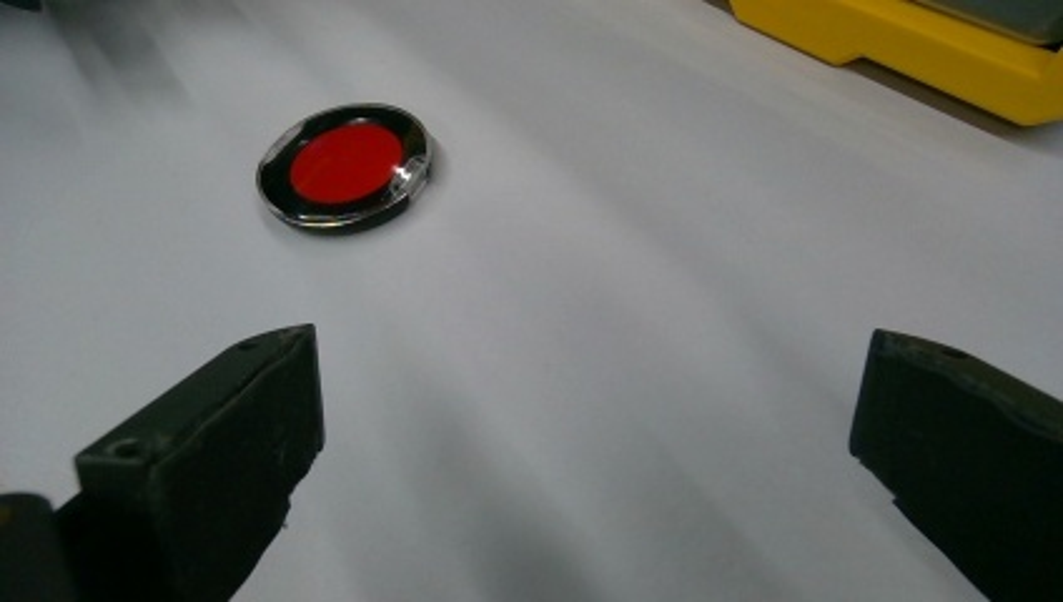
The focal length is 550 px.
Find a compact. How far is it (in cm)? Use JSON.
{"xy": [344, 166], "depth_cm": 19.2}
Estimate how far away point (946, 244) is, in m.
0.163
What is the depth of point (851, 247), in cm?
16.5
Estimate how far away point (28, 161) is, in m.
0.220
